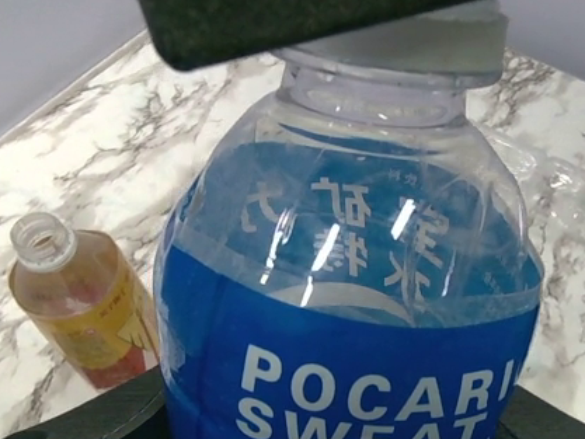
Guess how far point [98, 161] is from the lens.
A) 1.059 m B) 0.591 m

B)

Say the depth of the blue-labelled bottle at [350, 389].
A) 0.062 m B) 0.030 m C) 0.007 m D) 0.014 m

A)

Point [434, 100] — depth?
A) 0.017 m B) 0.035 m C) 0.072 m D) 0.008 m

C)

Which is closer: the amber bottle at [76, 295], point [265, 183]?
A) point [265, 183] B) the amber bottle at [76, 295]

A)

